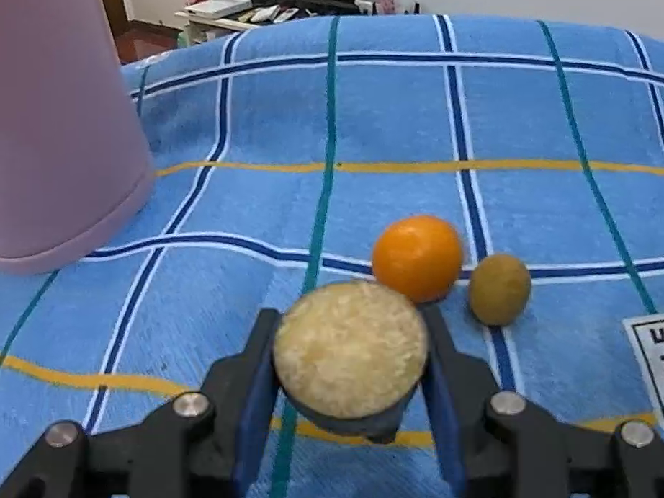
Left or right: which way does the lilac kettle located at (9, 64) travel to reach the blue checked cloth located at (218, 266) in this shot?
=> right
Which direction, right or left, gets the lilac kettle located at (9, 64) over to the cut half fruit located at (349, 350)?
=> right
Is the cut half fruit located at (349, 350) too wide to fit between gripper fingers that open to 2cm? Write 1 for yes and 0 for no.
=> 1
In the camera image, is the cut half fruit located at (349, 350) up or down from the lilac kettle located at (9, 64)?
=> down
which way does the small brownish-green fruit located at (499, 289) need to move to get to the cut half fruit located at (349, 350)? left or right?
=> left
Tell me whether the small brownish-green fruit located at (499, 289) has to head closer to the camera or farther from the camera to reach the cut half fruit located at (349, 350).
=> closer
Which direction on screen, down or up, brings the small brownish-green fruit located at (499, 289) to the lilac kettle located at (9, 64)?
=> up
